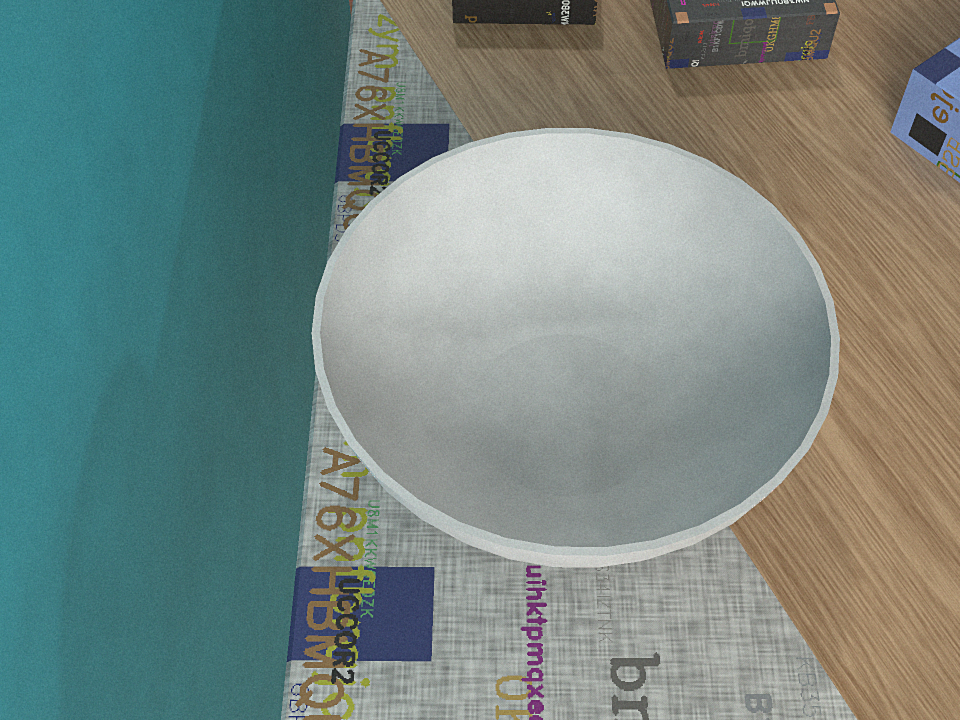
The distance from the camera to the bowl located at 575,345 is 52 cm.
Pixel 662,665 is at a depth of 45 cm.
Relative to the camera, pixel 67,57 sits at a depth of 48 cm.
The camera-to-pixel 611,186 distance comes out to 52 cm.
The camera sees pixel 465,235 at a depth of 52 cm.
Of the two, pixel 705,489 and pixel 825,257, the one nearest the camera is pixel 705,489.
